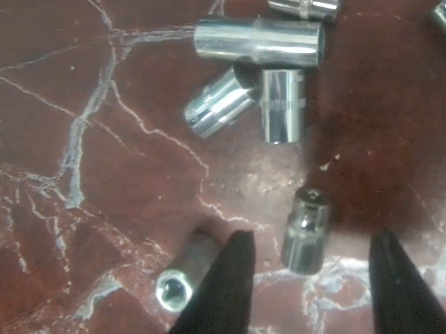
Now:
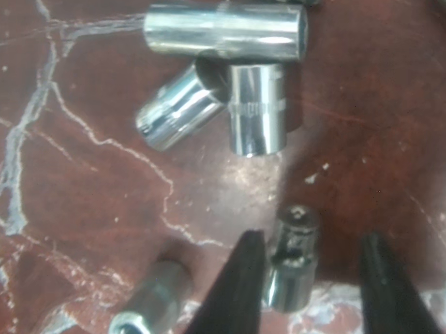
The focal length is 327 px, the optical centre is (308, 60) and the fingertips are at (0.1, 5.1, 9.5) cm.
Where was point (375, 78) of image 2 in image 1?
[379, 83]
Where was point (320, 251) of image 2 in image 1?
[331, 229]
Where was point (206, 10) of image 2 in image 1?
[244, 24]
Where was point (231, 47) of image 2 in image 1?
[263, 55]
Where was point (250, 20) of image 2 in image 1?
[279, 34]
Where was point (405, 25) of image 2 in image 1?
[405, 40]
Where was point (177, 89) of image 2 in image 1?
[218, 87]
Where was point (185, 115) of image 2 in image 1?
[224, 109]
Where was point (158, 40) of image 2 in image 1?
[205, 47]
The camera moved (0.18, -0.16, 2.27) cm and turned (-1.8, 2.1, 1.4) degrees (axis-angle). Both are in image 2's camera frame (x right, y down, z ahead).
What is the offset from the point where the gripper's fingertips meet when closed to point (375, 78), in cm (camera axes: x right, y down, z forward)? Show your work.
Same point in image 1: (379, 83)
Lens distortion: small
Without the rotation = (379, 83) rotated by (1.8, -2.1, -1.4) degrees = (367, 71)
Shift in x = 367 − 375 = -8 px, too small to triangulate
Estimated depth ≈ 10.5 cm
Right of the camera = (x − centre x) × depth / focal length = (375 − 308) × 10.5 / 327 = 2.2 cm
Down from the camera = (y − centre y) × depth / focal length = (78 − 60) × 10.5 / 327 = 0.6 cm
Offset = (right, down, depth) − fingertips = (2.2, 0.6, 10.5) − (0.1, 5.1, 9.5) = (2.1, -4.5, 1.0) cm
Between the fingers? no
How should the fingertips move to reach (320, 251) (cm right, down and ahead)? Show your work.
Same point in image 1: (331, 229)
Lens distortion: small
Without the rotation = (331, 229) rotated by (1.8, -2.1, -1.4) degrees = (323, 215)
Shift in y = 215 − 251 = -36 px
Pixels from centre = 215 − 60 = 155 px
Depth = (focal length × move down − pixels from centre × move ahead) / shift = (327 × (-0.16) − 155 × 2.27) / (-36) = (-52.32 − 351.85) / (-36) = -404.17 / (-36) = 11.2 cm
Right of the camera ≈ 0.4 cm
Down from the camera ≈ 6.1 cm
Offset = (right, down, depth) − fingertips = (0.4, 6.1, 11.2) − (0.1, 5.1, 9.5) = (0.3, 1.0, 1.7) cm
Between the fingers? maybe
